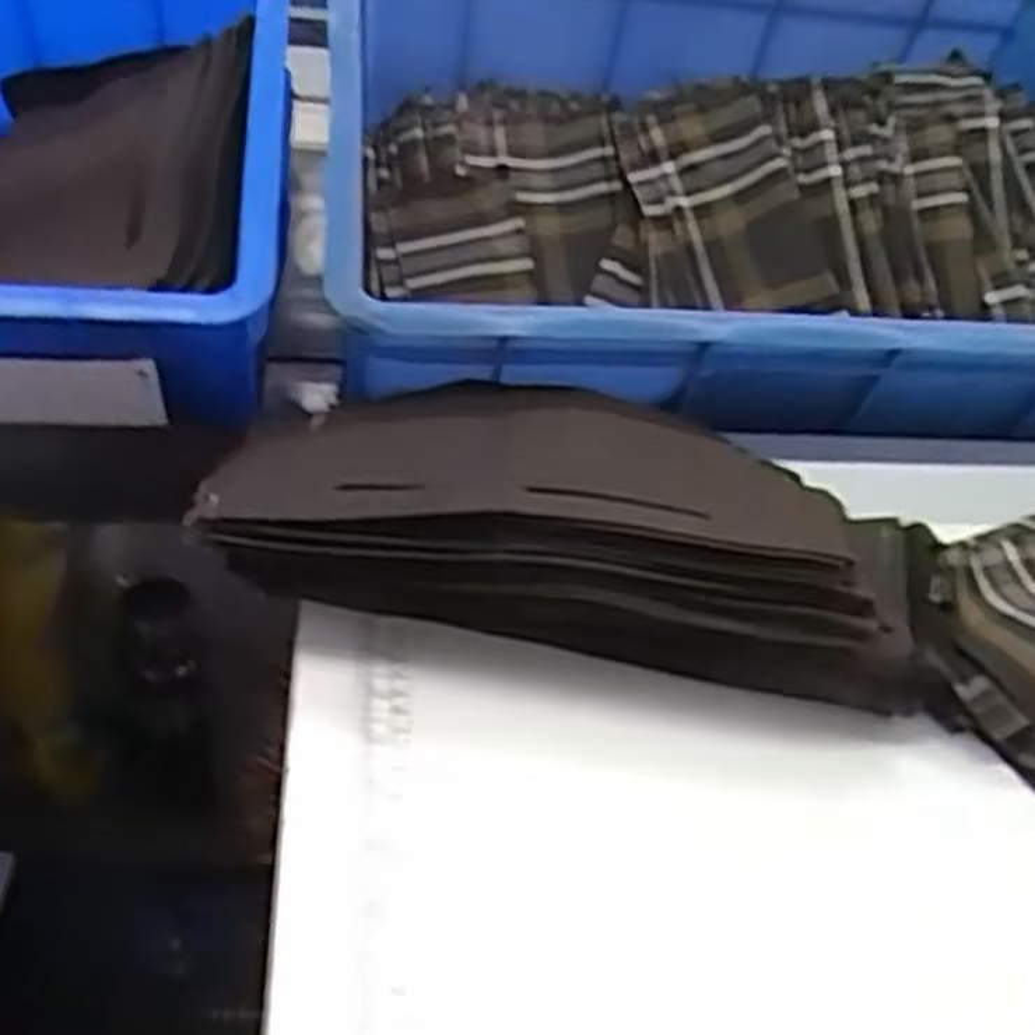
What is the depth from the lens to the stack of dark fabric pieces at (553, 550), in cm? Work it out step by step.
Opposite edges: (194, 499), (916, 643)
True size across the view ≈ 34.0 cm
Size in the image = sqrt((916 - 194)^2 + (643 - 499)^2) = 736 px
Focal length ≈ 1110 px
Distance = focal length * true size / size in the image = 1110 * 34.0 / 736 = 51.3 cm
